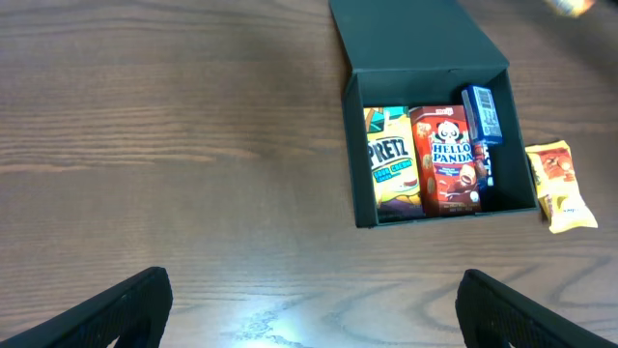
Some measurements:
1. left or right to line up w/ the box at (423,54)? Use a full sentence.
To grasp the box at (423,54), the jaws have to slide right.
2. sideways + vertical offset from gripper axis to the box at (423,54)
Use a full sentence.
Aligning the claw with the box at (423,54) in the gripper's own frame takes 0.141 metres right and 0.034 metres up.
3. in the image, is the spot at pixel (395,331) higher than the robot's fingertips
No.
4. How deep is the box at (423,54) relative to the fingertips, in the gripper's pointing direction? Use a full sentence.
The fingertips would draw level with the box at (423,54) after a forward move of 0.349 metres.
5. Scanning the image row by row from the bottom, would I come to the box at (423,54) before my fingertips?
No.
